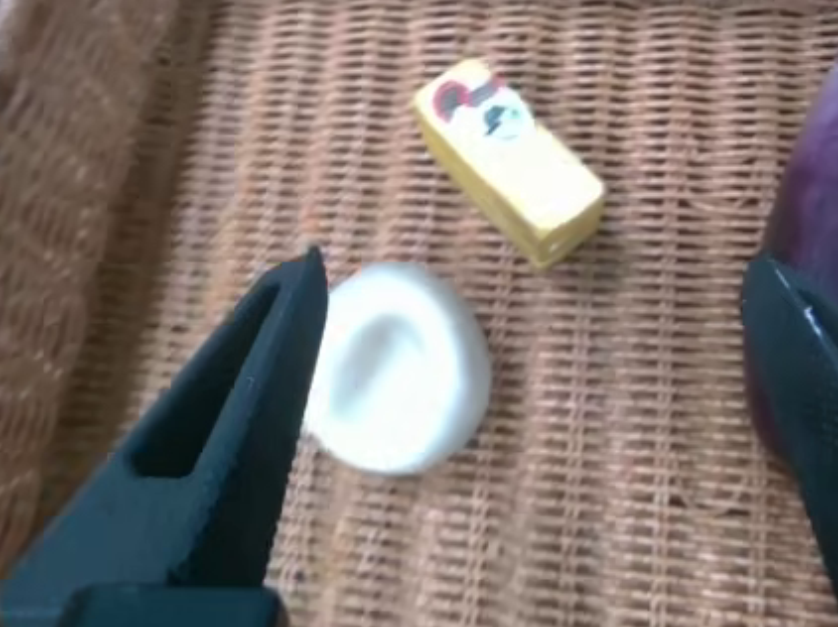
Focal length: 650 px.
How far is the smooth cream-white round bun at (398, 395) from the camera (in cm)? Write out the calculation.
Actual size ≈ 6.1 cm
Opposite edges: (383, 472), (425, 270)
Size in the image = √((425 − 383)² + (472 − 270)²) = 206 px
Distance = focal length × actual size ÷ size in the image = 650 × 6.1 ÷ 206 = 19.2 cm
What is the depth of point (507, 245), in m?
0.227
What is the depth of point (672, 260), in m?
0.222
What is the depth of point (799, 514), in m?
0.199
